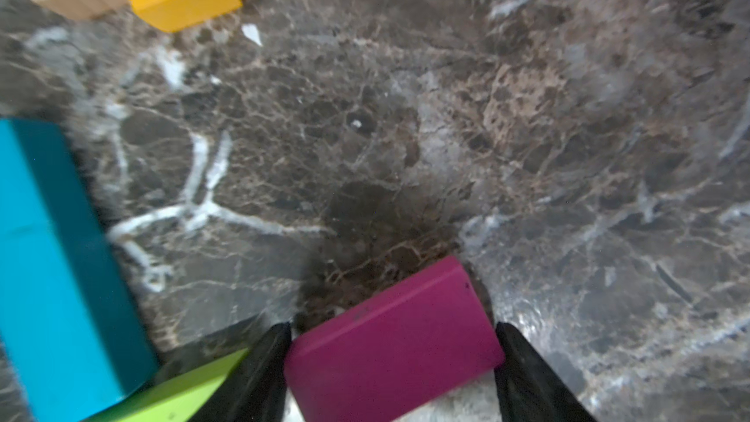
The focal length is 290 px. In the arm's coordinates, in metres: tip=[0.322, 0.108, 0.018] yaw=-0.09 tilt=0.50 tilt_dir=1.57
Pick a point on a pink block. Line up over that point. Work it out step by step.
Pink block: at (409, 344)
Spot straight below the gripper: (391, 336)
Offset right in the picture ≈ 0.006 m
Offset up in the picture ≈ 0.004 m
Picture right, in the arm's axes = (cos(yaw), sin(yaw)) = (cos(-0.09), sin(-0.09)) = (0.996, -0.090)
Picture up, in the arm's axes = (-sin(yaw), cos(yaw)) = (0.090, 0.996)
Move = offset right * picture right + offset up * picture up = 0.006 * (0.996, -0.090) + 0.004 * (0.090, 0.996) = (0.006, 0.003) m
Target = tip + move = (0.322, 0.108) + (0.006, 0.003) = (0.328, 0.111) m
Length of the move = sqrt(0.006^2 + 0.003^2) = 0.007 m
Lined up to begin with (within 0.02 m)? 0.007 < 0.02, so yes
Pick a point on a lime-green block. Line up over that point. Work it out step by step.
Lime-green block: at (172, 401)
Spot straight below the gripper: (391, 336)
Offset right in the picture ≈ -0.066 m
Offset up in the picture ≈ -0.016 m
Picture right, in the arm's axes = (cos(yaw), sin(yaw)) = (cos(-0.09), sin(-0.09)) = (0.996, -0.090)
Picture up, in the arm's axes = (-sin(yaw), cos(yaw)) = (0.090, 0.996)
Move = offset right * picture right + offset up * picture up = -0.066 * (0.996, -0.090) + (-0.016) * (0.090, 0.996) = (-0.067, -0.010) m
Target = tip + move = (0.322, 0.108) + (-0.067, -0.010) = (0.255, 0.098) m
Length of the move = sqrt((-0.067)^2 + (-0.010)^2) = 0.068 m
Lined up to begin with (within 0.02 m)? 0.068 >= 0.02, so no
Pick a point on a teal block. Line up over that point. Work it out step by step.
Teal block: at (79, 352)
Spot straight below the gripper: (391, 336)
Offset right in the picture ≈ -0.095 m
Offset up in the picture ≈ -0.004 m
Picture right, in the arm's axes = (cos(yaw), sin(yaw)) = (cos(-0.09), sin(-0.09)) = (0.996, -0.090)
Picture up, in the arm's axes = (-sin(yaw), cos(yaw)) = (0.090, 0.996)
Move = offset right * picture right + offset up * picture up = -0.095 * (0.996, -0.090) + (-0.004) * (0.090, 0.996) = (-0.095, 0.005) m
Target = tip + move = (0.322, 0.108) + (-0.095, 0.005) = (0.227, 0.113) m
Length of the move = sqrt((-0.095)^2 + 0.005^2) = 0.095 m
Lined up to begin with (within 0.02 m)? 0.095 >= 0.02, so no
